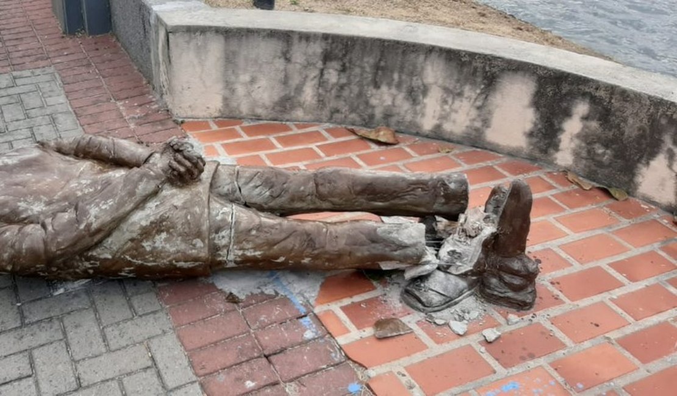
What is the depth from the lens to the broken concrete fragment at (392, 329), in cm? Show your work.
Edge pixels: (374, 335), (411, 328)
True size parallel to the image plane ≈ 15.3 cm
Size in pixels = √((411 - 374)² + (335 - 328)²) = 38 px
Focal length ≈ 670 px
Distance from the camera = focal length × true size / size in pixels = 670 × 15.3 / 38 = 269.8 cm
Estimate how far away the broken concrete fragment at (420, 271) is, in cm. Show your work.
Edge pixels: (403, 275), (437, 265)
True size parallel to the image plane ≈ 15.0 cm
Size in pixels = √((437 - 403)² + (275 - 265)²) = 35 px
Distance from the camera = focal length × true size / size in pixels = 670 × 15.0 / 35 = 287.1 cm
